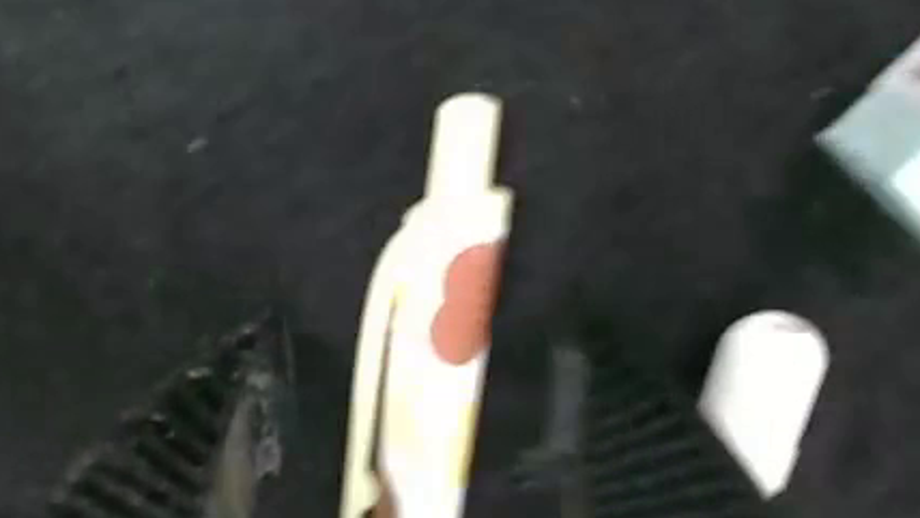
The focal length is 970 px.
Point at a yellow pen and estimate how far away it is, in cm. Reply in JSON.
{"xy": [428, 299], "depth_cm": 11.9}
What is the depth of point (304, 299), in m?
0.123
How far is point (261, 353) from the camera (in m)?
0.119
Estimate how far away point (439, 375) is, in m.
0.121
